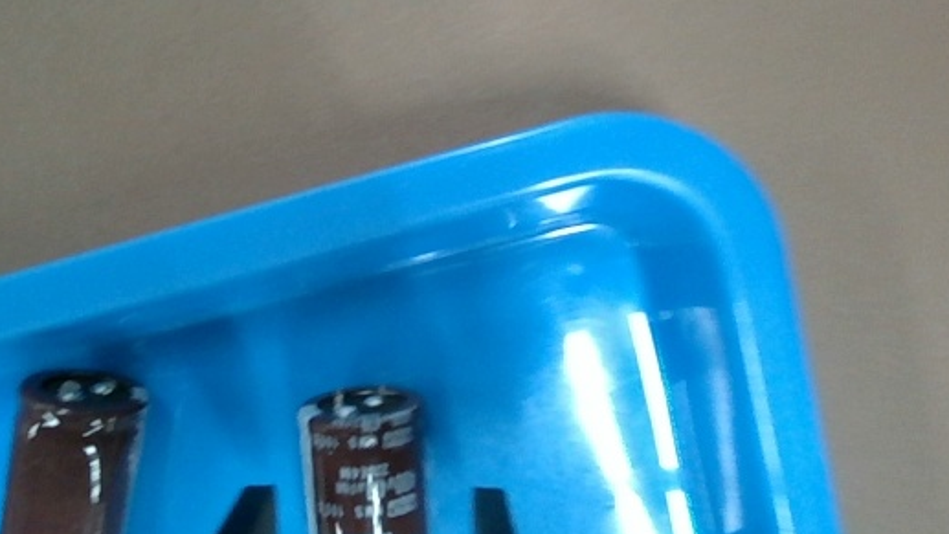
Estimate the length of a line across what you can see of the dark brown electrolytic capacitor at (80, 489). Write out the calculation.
True size ≈ 2.7 cm
Endpoints: (9, 479), (127, 496)
Size in pixels = √((127 - 9)² + (496 - 479)²) = 119 px
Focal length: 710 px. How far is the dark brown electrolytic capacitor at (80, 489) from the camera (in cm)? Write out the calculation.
Depth = focal length · true size / size in pixels = 710 · 2.7 / 119 = 16.1 cm
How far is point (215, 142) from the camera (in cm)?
17.9
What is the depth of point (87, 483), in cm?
16.6
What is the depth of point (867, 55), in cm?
17.0
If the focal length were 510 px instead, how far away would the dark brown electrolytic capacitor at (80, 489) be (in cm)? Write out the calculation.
Depth = focal length · true size / size in pixels = 510 · 2.7 / 119 = 11.6 cm
